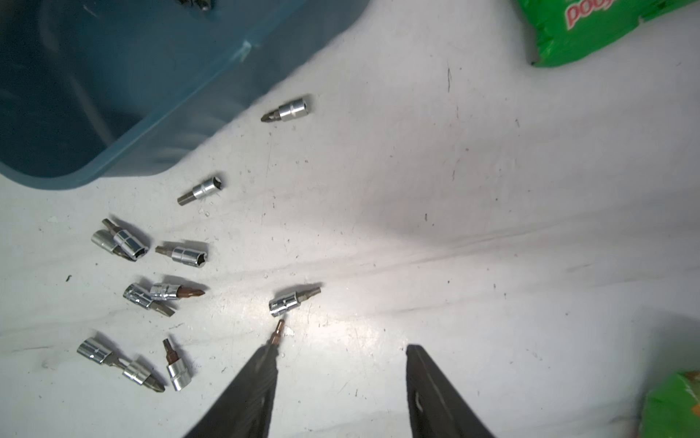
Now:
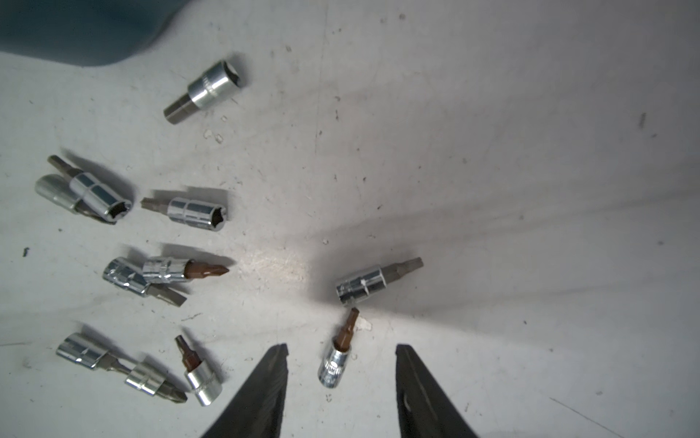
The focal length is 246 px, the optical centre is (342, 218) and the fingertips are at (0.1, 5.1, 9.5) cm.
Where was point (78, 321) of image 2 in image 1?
[94, 329]
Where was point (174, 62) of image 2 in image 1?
[186, 172]
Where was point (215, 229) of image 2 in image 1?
[199, 266]
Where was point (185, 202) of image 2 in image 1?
[183, 250]
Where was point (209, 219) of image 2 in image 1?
[196, 260]
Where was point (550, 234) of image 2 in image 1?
[391, 275]
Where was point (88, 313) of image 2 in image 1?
[103, 323]
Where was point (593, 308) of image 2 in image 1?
[422, 321]
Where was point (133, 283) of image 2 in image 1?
[142, 300]
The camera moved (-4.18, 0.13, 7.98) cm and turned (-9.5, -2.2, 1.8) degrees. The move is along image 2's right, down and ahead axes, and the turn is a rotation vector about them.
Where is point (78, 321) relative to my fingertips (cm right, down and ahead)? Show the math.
In image 1: (94, 329)
Lens distortion: small
With the camera's turn undone = (94, 329) rotated by (9.5, 2.2, -1.8) degrees = (128, 287)
Shift in x = 128 - 78 = 50 px
Pixels from centre = 128 - 342 = -214 px
Depth = (focal length * move right - pixels from centre * move ahead) / shift = (246 * (-4.18) - (-214) * 7.98) / 50 = (-1028.28 - (-1707.72)) / 50 = 679.44 / 50 = 13.6 cm
Right of the camera ≈ -14.6 cm
Down from the camera ≈ 5.3 cm
Offset = (right, down, depth) - fingertips = (-14.6, 5.3, 13.6) - (0.1, 5.1, 9.5) = (-14.7, 0.2, 4.1) cm
Would closing now pinch that exact spot? no
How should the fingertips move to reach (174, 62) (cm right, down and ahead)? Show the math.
In image 1: (186, 172)
Lens distortion: small
With the camera's turn undone = (186, 172) rotated by (9.5, 2.2, -1.8) degrees = (190, 135)
Shift in y = 135 - 62 = 73 px
Pixels from centre = 135 - 218 = -83 px
Depth = (focal length * move down - pixels from centre * move ahead) / shift = (246 * 0.13 - (-83) * 7.98) / 73 = (31.98 - (-662.34)) / 73 = 694.32 / 73 = 9.5 cm
Right of the camera ≈ -6.5 cm
Down from the camera ≈ -5.7 cm
Offset = (right, down, depth) - fingertips = (-6.5, -5.7, 9.5) - (0.1, 5.1, 9.5) = (-6.6, -10.8, 0.0) cm
Would closing now pinch that exact spot? no
